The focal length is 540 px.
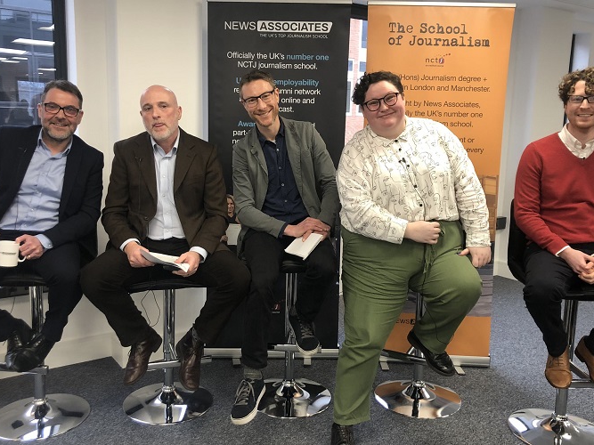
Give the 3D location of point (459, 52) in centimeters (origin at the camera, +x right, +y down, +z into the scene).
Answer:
(94, -98, 307)

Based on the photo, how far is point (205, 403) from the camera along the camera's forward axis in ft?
8.91

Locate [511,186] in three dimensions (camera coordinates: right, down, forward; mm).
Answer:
(2068, -347, 5149)

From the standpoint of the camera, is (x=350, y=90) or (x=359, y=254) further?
(x=350, y=90)

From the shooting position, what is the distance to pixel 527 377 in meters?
3.09

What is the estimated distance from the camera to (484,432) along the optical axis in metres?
2.49

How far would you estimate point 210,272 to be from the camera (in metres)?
2.54

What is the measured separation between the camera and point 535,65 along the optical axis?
4.89 metres

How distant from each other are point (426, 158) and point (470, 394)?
1344 millimetres

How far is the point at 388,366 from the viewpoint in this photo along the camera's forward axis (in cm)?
328

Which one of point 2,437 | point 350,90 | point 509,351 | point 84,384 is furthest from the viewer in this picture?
point 350,90

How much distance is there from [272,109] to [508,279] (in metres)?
3.48

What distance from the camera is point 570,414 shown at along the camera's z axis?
2658 mm

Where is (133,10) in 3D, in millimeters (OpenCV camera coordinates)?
(-895, -1160, 2938)

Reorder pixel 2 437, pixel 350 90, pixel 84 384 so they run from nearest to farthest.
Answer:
pixel 2 437
pixel 84 384
pixel 350 90

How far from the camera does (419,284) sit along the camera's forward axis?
97.4 inches

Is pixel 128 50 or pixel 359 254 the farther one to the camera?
pixel 128 50

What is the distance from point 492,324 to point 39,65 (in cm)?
352

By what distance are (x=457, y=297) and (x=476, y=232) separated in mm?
327

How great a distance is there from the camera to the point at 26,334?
2510mm

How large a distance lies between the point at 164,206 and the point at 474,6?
2054 millimetres

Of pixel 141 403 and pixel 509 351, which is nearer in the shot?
pixel 141 403

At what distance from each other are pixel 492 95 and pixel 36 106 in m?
2.67
